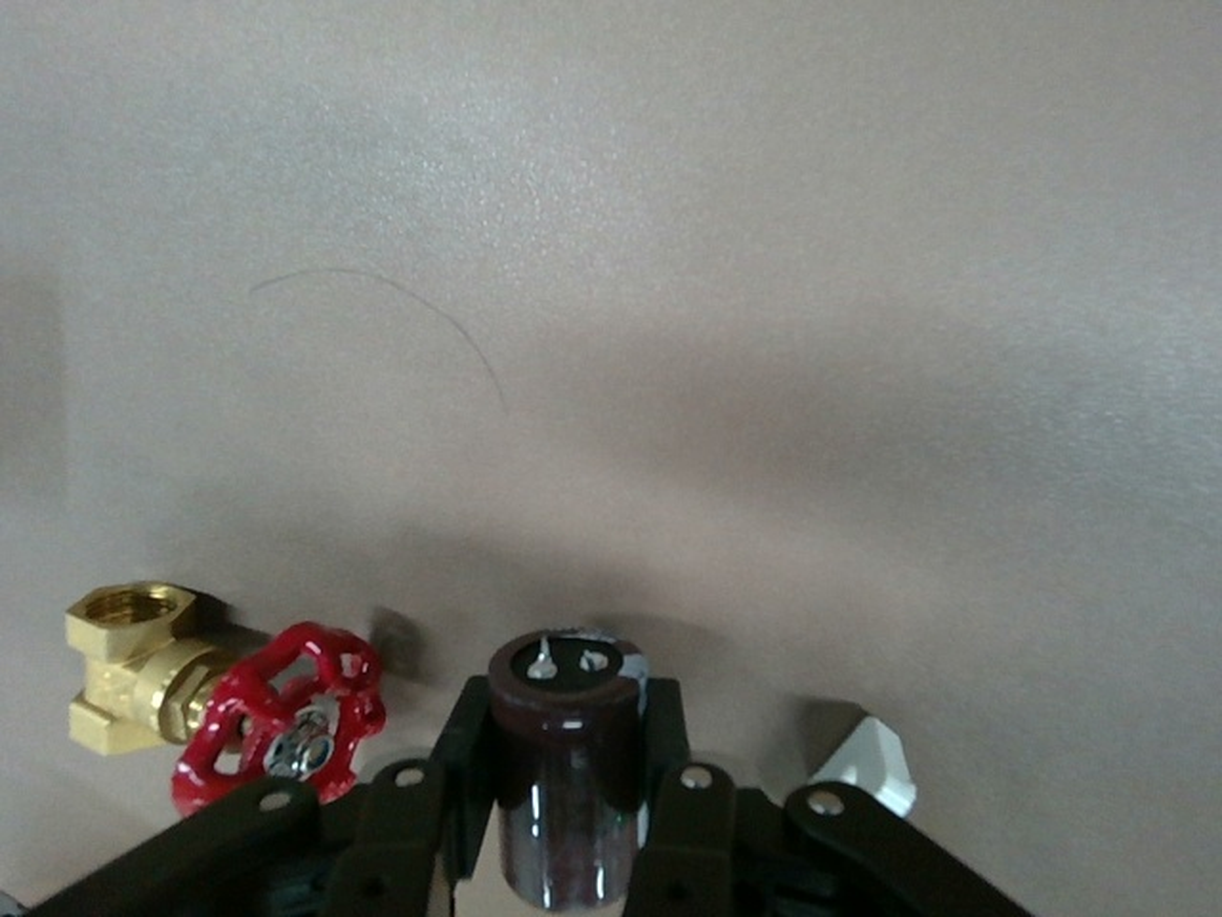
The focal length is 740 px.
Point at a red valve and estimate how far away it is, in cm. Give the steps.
Location: (298, 730)
Edge pixels: (202, 723), (382, 705)
Size in the image = sqrt((382 - 202)**2 + (723 - 705)**2) = 181 px
Actual size ~ 4.1 cm
Distance = focal length * actual size / size in the image = 740 * 4.1 / 181 = 16.8 cm
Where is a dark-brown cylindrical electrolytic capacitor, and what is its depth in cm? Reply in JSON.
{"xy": [566, 686], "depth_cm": 13.5}
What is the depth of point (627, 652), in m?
0.15
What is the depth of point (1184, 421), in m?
0.15
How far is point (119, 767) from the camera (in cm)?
20.6
